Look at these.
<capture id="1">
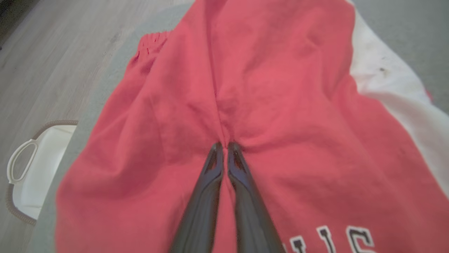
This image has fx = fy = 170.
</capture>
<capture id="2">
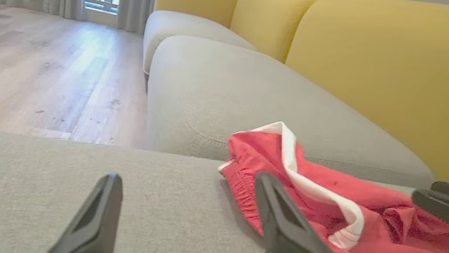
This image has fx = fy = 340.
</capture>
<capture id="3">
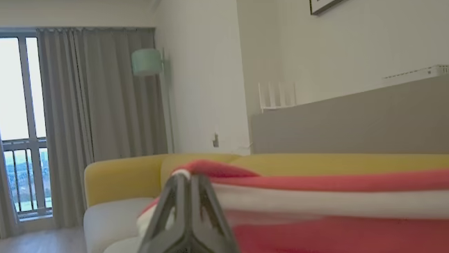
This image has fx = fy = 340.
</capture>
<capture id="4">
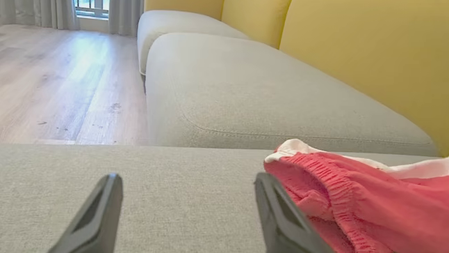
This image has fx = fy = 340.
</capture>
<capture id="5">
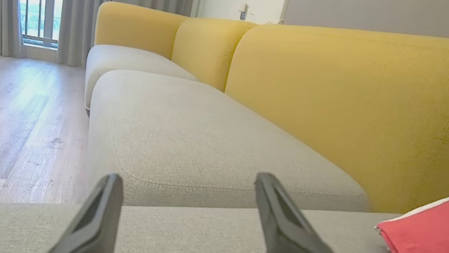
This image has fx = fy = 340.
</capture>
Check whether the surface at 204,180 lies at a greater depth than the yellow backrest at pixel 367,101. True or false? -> false
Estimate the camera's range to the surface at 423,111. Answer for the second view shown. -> 86.3 cm
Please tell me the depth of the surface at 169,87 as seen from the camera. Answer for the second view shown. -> 86.1 cm
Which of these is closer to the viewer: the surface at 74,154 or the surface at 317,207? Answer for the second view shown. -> the surface at 317,207
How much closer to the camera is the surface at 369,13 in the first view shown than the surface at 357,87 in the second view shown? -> 98.4 cm
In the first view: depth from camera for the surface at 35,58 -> 78.9 cm
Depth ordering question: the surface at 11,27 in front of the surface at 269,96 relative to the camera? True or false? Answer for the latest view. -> false
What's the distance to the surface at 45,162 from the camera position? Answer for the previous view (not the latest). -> 33.1 cm
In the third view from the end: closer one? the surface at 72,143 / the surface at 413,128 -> the surface at 413,128
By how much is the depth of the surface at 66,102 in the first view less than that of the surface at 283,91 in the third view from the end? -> 140.0 cm
